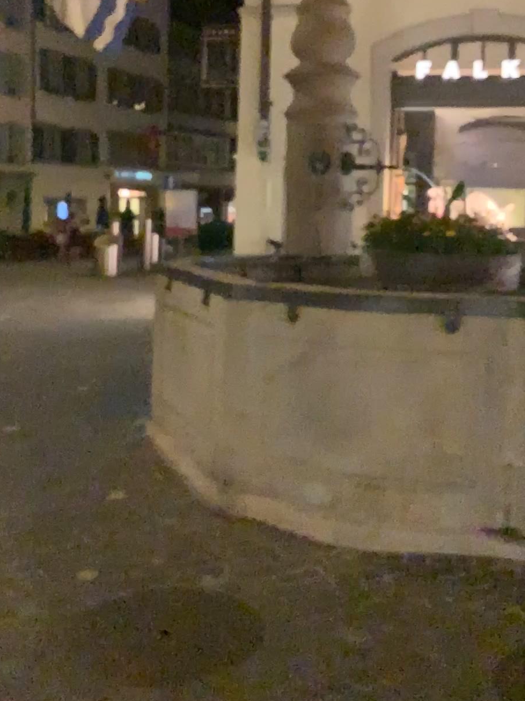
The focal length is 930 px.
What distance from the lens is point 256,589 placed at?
3.73 meters

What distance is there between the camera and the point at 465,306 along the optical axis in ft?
13.1

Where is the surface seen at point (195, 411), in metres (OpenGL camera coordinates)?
(-0.33, -0.30, -4.72)

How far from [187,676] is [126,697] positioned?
0.21 m

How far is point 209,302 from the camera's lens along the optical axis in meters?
4.65

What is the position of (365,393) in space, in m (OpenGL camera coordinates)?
(0.45, -0.19, -4.15)

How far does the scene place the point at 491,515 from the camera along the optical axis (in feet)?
13.4

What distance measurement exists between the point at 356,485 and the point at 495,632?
100cm

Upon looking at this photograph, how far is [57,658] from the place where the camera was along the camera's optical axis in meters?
3.25

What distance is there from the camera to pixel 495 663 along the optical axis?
319 cm

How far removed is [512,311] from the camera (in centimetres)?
399

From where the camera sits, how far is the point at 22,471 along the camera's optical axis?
5.00 meters

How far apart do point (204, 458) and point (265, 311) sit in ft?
2.73

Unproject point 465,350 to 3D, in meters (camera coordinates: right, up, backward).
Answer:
(0.87, 0.00, -4.03)

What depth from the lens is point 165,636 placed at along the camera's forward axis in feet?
11.1
